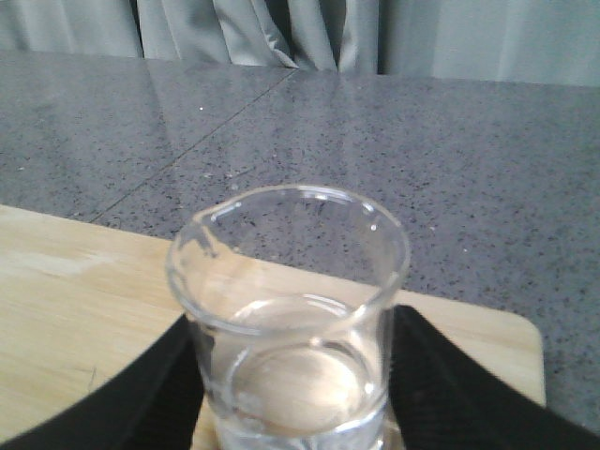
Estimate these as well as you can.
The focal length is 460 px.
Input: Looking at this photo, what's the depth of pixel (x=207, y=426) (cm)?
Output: About 12.2cm.
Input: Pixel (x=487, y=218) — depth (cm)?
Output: About 23.7cm.
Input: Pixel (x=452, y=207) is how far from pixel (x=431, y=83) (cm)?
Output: About 22.0cm.
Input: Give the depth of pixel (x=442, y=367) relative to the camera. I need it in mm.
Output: About 84mm.
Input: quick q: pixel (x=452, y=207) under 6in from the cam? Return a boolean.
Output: False
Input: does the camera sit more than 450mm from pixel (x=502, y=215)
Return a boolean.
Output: False
